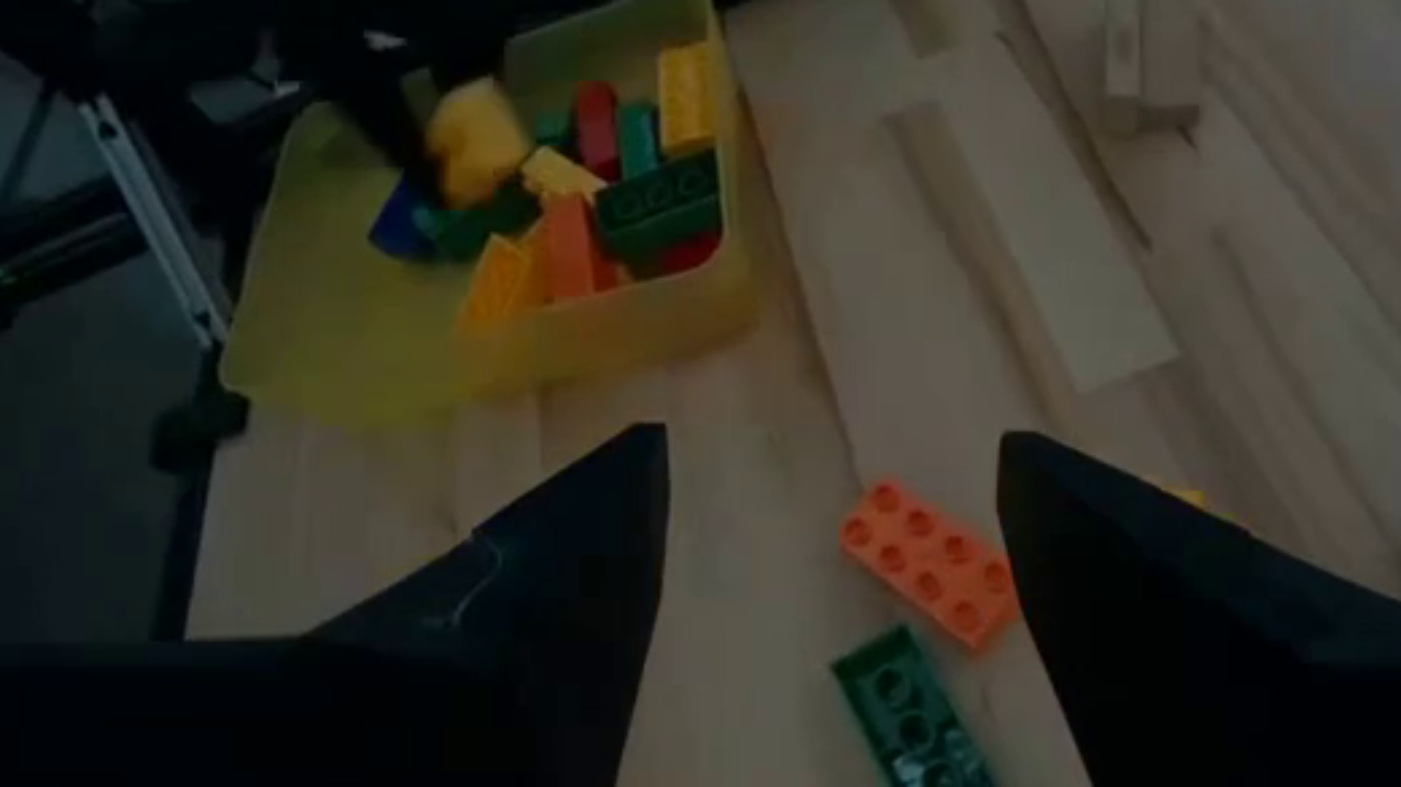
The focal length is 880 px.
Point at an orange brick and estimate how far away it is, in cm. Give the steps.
Position in the image: (947, 572)
Opposite edges: (861, 503), (1009, 620)
Apparent size = √((1009 - 861)² + (620 - 503)²) = 189 px
True size ≈ 6.4 cm
Distance from the camera = focal length · true size / apparent size = 880 · 6.4 / 189 = 29.8 cm
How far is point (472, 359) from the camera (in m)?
0.395
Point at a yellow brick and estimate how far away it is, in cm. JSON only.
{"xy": [682, 63], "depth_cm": 43.9}
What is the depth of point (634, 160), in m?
0.433
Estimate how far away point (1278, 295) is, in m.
0.339
